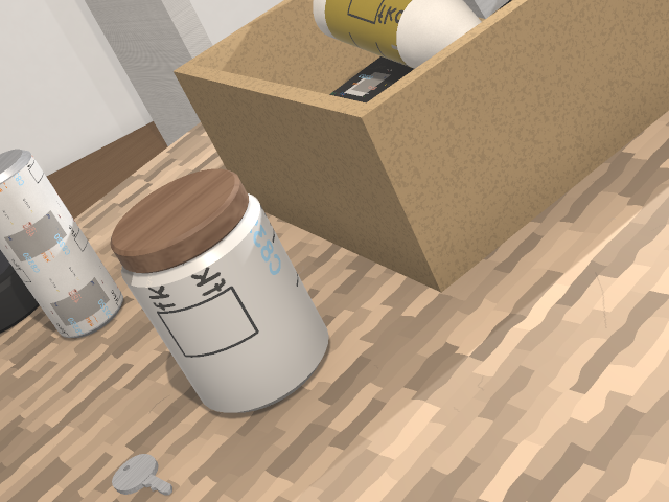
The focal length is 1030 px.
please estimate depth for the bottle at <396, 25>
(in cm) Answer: 65.5 centimeters
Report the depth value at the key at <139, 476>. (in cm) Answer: 56.6 centimeters
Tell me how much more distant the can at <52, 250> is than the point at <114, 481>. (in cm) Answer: 12.9 centimeters
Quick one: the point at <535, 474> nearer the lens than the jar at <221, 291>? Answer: yes
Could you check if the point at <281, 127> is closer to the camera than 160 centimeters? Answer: yes
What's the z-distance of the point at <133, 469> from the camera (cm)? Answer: 57.4 centimeters
